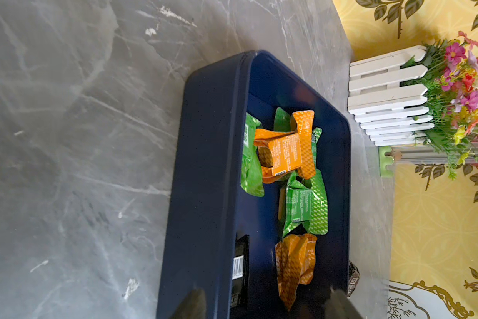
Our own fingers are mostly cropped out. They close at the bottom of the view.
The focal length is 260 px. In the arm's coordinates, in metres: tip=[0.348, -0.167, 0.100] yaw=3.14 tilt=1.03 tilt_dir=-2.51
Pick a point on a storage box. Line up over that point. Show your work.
Storage box: pixel (205, 195)
Spot straight below the gripper: (131, 257)
Error right in the picture ≈ 0.027 m
Error up in the picture ≈ 0.034 m
Picture right, in the arm's axes = (cos(yaw), sin(yaw)) = (cos(3.14), sin(3.14)) = (-1.000, 0.002)
Picture up, in the arm's axes = (-sin(yaw), cos(yaw)) = (-0.002, -1.000)
Move = error right × picture right + error up × picture up = 0.027 × (-1.000, 0.002) + 0.034 × (-0.002, -1.000) = (-0.027, -0.034) m
Target = tip + move = (0.348, -0.167) + (-0.027, -0.034) = (0.321, -0.201) m
Distance to move = √((-0.027)² + (-0.034)²) = 0.043 m
Lined up already (within 0.02 m)? 0.043 ≥ 0.02, so no
